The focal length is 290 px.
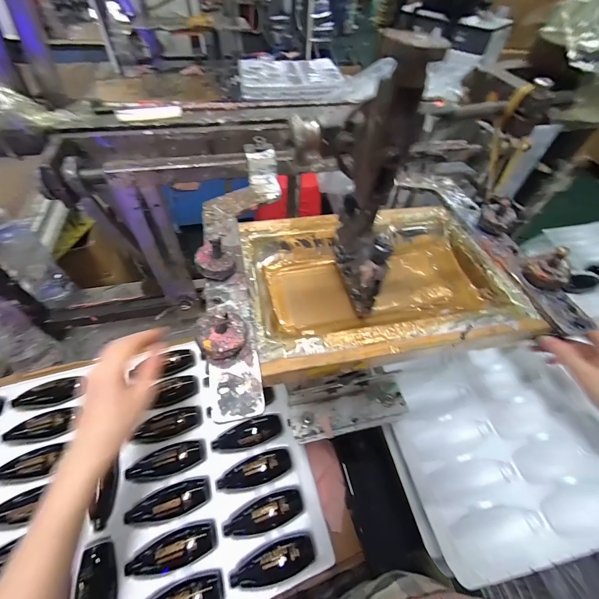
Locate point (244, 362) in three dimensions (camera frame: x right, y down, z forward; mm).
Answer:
(-36, 42, 191)

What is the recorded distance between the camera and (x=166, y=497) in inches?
15.10

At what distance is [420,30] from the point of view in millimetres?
1695

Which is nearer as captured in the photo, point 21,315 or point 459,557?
point 459,557

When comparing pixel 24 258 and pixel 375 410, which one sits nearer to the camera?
pixel 375 410

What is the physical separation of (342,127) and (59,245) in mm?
1336

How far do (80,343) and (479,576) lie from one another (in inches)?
27.23

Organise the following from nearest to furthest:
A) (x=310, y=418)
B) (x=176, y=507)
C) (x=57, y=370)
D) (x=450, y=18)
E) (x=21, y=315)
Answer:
(x=310, y=418) → (x=176, y=507) → (x=21, y=315) → (x=57, y=370) → (x=450, y=18)

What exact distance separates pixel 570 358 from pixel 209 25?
1.738 meters

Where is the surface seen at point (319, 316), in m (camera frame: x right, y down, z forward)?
(0.017, 0.015, 0.251)

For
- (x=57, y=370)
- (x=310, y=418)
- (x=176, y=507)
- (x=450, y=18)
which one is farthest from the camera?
(x=450, y=18)

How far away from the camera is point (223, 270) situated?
8.82 inches

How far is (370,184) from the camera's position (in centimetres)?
18.9

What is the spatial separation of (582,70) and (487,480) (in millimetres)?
421

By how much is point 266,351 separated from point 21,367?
1.754 feet

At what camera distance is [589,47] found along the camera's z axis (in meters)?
0.193

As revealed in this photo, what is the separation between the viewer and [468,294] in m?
0.272

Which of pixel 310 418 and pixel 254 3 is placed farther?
pixel 254 3

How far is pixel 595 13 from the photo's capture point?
194 millimetres

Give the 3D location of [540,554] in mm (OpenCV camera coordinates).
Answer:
(262, 277, 315)

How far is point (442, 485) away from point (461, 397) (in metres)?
0.121

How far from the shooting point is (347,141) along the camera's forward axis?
17.9cm

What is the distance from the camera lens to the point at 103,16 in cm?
137.0
